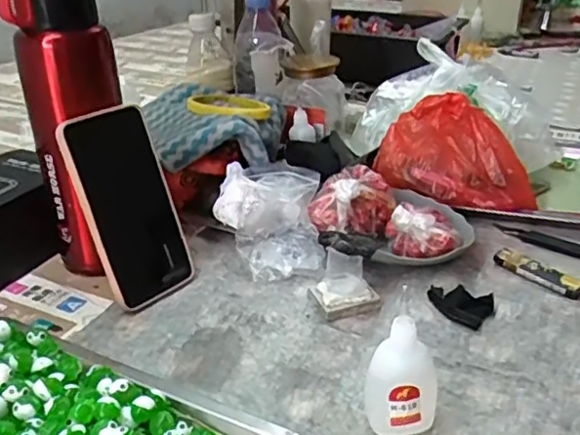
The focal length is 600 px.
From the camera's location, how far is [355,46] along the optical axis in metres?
1.057

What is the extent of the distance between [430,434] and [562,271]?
236mm

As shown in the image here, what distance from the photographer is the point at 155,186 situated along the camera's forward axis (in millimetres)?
518

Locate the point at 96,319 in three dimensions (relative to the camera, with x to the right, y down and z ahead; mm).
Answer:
(-160, 84, 492)

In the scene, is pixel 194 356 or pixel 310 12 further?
pixel 310 12

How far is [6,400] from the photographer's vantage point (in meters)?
0.367

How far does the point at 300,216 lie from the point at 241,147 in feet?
0.376

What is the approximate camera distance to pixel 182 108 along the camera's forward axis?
0.677 meters

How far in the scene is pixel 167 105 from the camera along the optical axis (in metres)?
0.700

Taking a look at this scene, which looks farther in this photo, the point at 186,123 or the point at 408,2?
the point at 408,2

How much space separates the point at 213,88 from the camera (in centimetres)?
73.9

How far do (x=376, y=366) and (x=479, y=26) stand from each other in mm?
1195

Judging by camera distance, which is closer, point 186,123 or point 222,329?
point 222,329

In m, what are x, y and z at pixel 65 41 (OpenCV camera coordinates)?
(-0.179, -0.140, 0.476)

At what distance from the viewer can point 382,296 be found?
1.656ft

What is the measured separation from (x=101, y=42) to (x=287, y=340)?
0.286 m

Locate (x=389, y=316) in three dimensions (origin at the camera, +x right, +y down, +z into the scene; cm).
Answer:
(8.1, 8.1, 48.9)

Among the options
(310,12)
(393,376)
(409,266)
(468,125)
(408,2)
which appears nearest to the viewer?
(393,376)

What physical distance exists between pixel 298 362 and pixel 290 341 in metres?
0.023

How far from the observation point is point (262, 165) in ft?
2.031

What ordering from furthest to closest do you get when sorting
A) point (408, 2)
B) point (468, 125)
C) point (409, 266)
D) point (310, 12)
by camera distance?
point (408, 2) > point (310, 12) > point (468, 125) > point (409, 266)

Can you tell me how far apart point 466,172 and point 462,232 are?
7.1 cm

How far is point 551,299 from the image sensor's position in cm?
49.6
